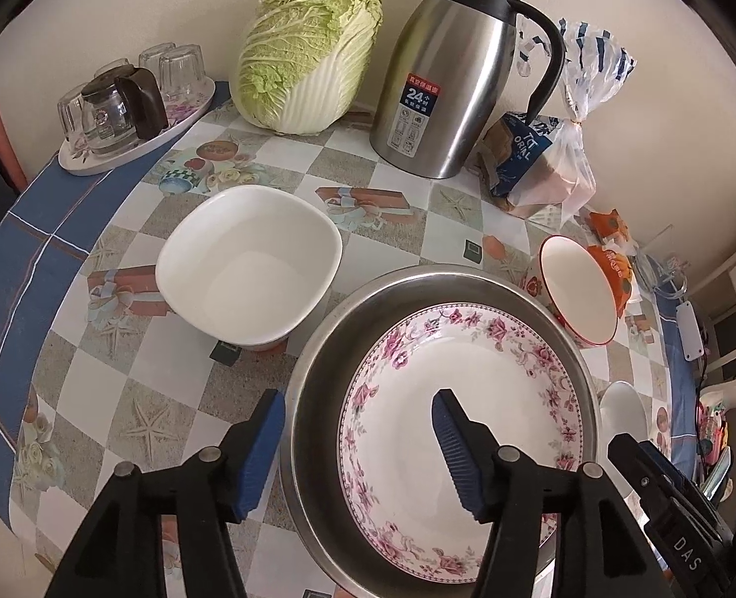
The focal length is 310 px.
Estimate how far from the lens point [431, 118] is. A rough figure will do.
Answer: around 11 inches
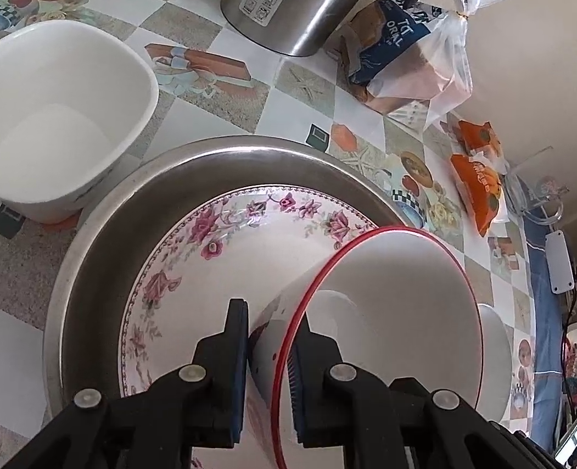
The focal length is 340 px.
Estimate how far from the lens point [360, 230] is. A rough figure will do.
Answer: around 8 inches
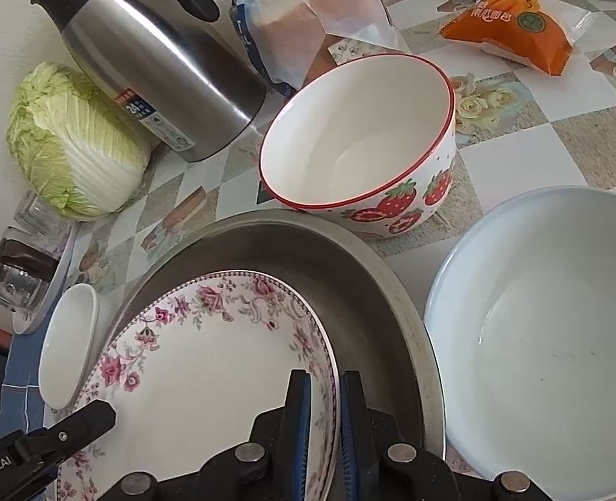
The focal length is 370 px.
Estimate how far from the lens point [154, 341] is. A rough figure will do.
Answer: around 8 inches
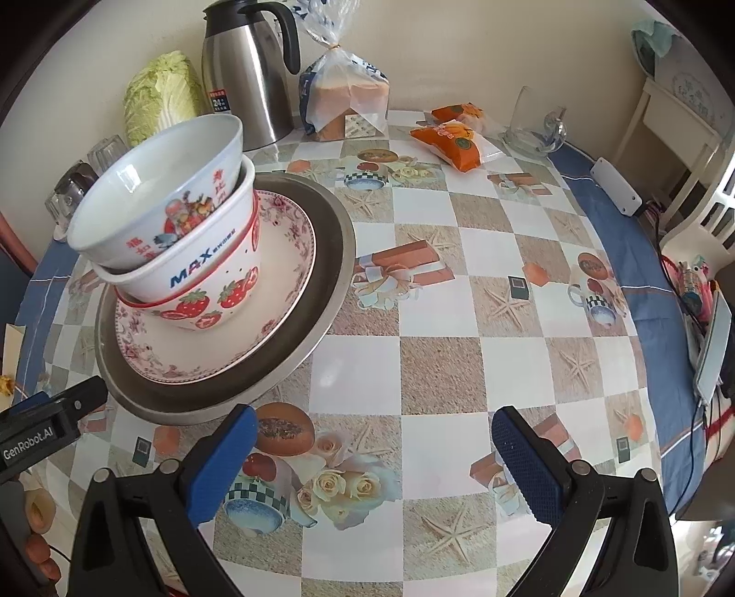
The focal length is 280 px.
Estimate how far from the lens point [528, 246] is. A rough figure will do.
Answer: around 10 inches
